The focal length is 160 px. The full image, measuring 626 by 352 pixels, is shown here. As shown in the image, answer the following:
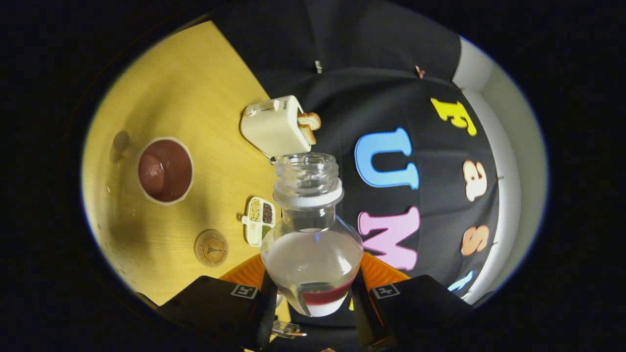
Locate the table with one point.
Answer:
(195, 98)

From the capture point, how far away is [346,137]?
0.73m

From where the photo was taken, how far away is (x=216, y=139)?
0.32m

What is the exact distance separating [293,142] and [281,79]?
774mm

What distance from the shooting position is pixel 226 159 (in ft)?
1.14

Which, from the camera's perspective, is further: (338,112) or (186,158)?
(338,112)

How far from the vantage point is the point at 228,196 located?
1.109 ft

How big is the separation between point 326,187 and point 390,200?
639 mm

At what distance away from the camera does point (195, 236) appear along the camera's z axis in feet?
0.70

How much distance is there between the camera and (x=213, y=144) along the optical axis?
305 millimetres

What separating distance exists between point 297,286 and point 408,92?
44.03 inches

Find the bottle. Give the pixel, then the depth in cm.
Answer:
(313, 229), 8.6 cm

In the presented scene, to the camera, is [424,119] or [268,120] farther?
[424,119]

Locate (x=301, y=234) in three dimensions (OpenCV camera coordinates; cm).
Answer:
(-0.9, 3.4, 8.7)

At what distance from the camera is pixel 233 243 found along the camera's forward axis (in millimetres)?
306

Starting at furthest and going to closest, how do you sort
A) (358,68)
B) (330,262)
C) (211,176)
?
(358,68) → (211,176) → (330,262)

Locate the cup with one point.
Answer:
(165, 170)

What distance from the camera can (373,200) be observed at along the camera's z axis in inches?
25.47

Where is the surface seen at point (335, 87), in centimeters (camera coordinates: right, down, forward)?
(11.6, -65.9, 80.9)

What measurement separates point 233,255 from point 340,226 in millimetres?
325
